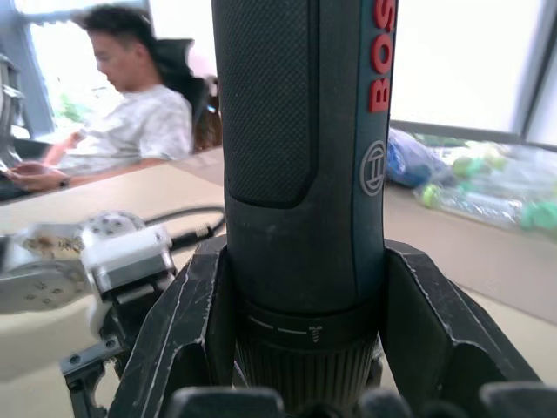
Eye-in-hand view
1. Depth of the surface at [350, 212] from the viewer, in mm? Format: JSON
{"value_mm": 66}
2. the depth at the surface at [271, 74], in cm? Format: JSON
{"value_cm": 6.0}
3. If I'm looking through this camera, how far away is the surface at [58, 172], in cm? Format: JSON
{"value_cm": 103.8}
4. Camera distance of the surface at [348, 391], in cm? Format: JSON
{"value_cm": 8.4}
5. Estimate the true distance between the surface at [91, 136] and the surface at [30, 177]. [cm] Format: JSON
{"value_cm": 21.5}
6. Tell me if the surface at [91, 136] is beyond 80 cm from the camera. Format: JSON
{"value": true}
